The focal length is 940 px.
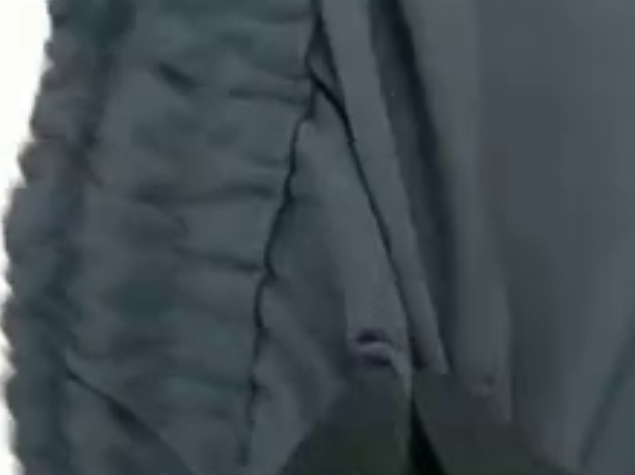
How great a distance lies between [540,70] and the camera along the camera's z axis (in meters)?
0.323

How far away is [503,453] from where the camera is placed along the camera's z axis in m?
0.081

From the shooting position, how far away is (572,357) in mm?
303

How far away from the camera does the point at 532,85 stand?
0.320m

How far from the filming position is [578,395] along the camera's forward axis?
29.9 cm

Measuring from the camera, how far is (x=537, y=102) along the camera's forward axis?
320 mm

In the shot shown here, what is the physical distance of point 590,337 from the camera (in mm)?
305

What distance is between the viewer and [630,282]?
12.38 inches

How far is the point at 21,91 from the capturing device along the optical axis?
0.466 m
